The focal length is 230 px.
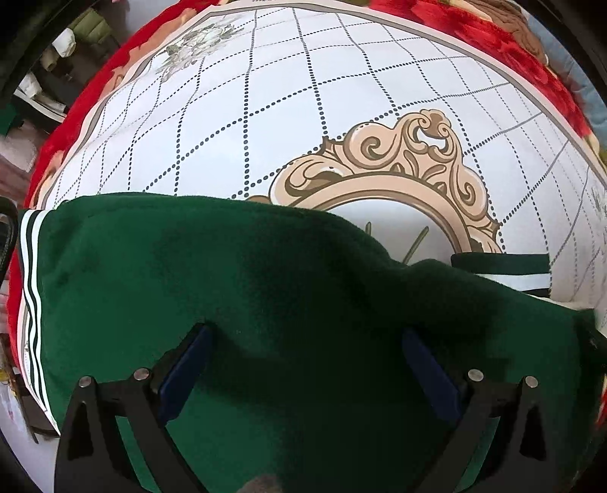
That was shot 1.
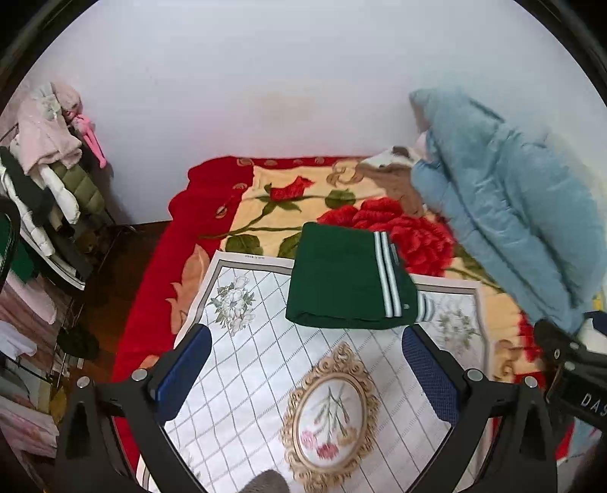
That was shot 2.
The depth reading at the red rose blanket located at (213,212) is 79 centimeters.
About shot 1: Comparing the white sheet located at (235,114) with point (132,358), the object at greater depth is the white sheet located at (235,114).
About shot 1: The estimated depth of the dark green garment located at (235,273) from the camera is 11 centimeters.
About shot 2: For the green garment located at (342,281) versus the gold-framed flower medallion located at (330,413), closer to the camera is the gold-framed flower medallion.
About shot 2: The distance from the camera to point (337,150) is 95 centimeters.
